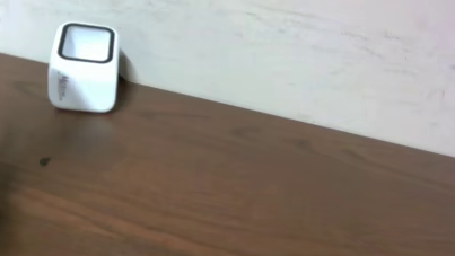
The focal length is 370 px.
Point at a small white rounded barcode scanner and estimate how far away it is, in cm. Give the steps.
Pixel: (85, 51)
Opposite edges: (50, 63), (117, 70)
Size in the image = √((117 − 50)² + (70 − 63)²) = 67 px
Physical size ≈ 8.4 cm
Depth = focal length × physical size ÷ size in the image = 370 × 8.4 ÷ 67 = 46.4 cm
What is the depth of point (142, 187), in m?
0.38
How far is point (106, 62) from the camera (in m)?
0.48
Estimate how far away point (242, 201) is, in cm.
38.6
